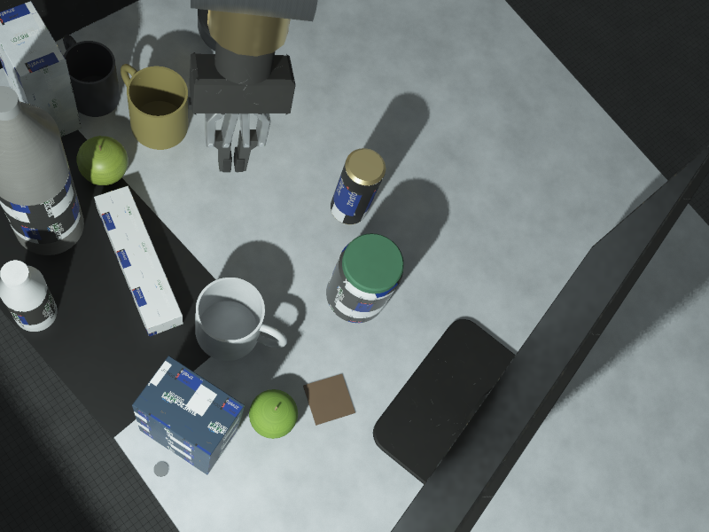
The scene depth at the mug seen at (90, 69) is 1.204 meters.
By my estimate, pixel (599, 401) is 1.184 meters from the camera.
The image puts the can seen at (357, 185) at a depth of 1.097 meters.
Between pixel (94, 148) and the monitor seen at (524, 382), the one more in the foreground is the monitor seen at (524, 382).
From where the picture was taken, pixel (123, 163) is about 1.137 meters away.
A string stretched from pixel (21, 230) to the can seen at (357, 185) would measure 0.417 meters.
